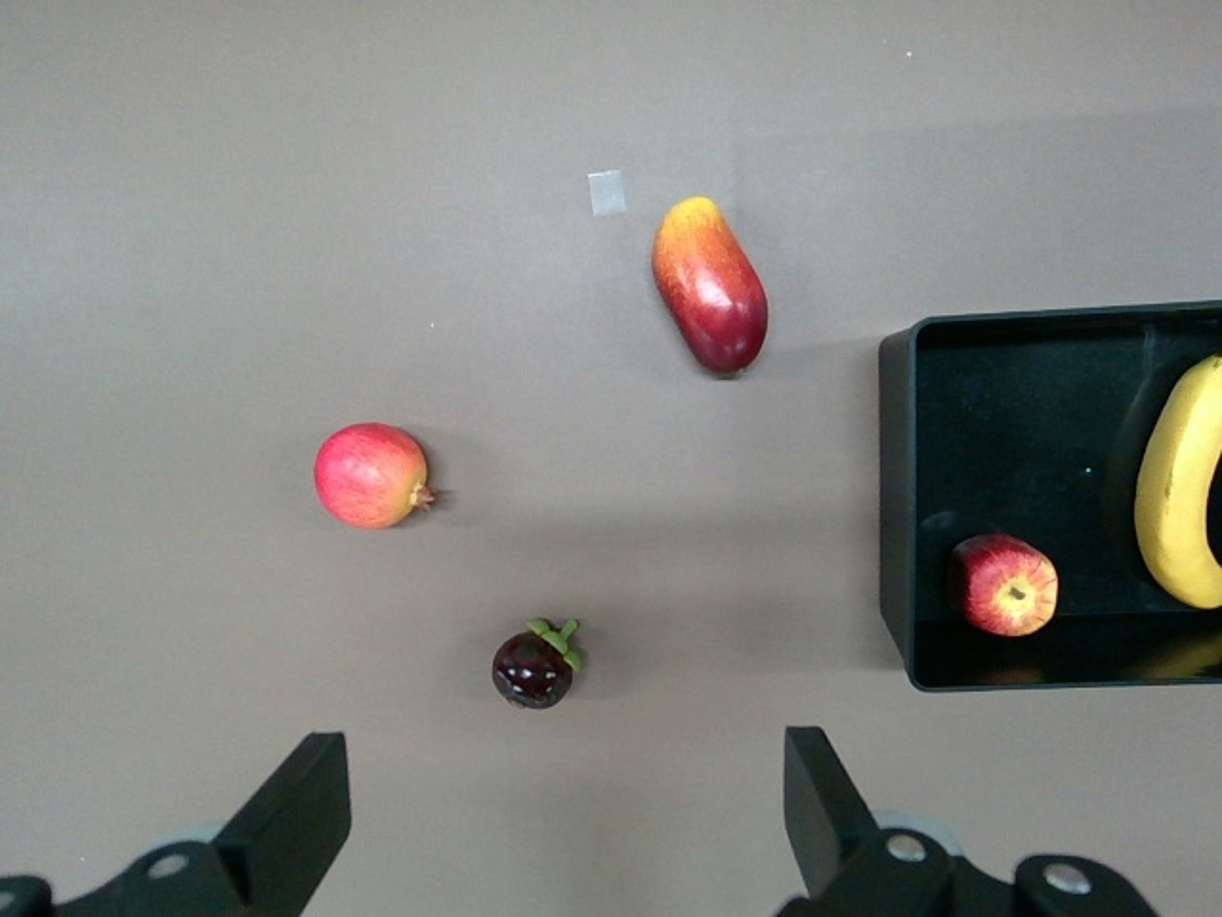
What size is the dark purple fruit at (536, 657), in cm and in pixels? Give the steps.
True span ~ 6.5 cm
Opposite edges: (536, 619), (536, 707)
Apparent span = 707 - 619 = 88 px
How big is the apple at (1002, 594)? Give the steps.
True span ~ 7.1 cm
Opposite edges: (1002, 533), (1002, 635)
Apparent span = 635 - 533 = 102 px
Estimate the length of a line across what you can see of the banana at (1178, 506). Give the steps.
True span ~ 15.4 cm
Opposite edges: (1178, 383), (1178, 597)
Apparent span = 597 - 383 = 214 px
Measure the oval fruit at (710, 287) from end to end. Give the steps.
True span ~ 11.5 cm
Opposite edges: (669, 210), (750, 362)
Apparent span = sqrt((750 - 669)**2 + (362 - 210)**2) = 172 px
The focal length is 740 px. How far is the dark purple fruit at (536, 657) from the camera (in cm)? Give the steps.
Depth = focal length * true span / apparent span = 740 * 6.5 / 88 = 54.7 cm
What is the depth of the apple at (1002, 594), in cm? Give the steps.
Depth = focal length * true span / apparent span = 740 * 7.1 / 102 = 51.5 cm
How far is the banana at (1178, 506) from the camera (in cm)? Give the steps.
Depth = focal length * true span / apparent span = 740 * 15.4 / 214 = 53.3 cm
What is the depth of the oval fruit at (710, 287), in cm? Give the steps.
Depth = focal length * true span / apparent span = 740 * 11.5 / 172 = 49.5 cm
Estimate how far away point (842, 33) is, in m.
0.504
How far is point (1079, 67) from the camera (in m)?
0.499
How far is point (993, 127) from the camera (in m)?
0.508
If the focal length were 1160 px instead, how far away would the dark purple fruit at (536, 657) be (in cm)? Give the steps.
Depth = focal length * true span / apparent span = 1160 * 6.5 / 88 = 85.7 cm
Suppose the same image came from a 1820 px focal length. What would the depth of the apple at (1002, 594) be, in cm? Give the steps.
Depth = focal length * true span / apparent span = 1820 * 7.1 / 102 = 126.7 cm
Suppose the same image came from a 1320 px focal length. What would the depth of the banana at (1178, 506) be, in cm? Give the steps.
Depth = focal length * true span / apparent span = 1320 * 15.4 / 214 = 95.0 cm
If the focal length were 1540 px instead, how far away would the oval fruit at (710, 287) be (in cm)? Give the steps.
Depth = focal length * true span / apparent span = 1540 * 11.5 / 172 = 103.0 cm
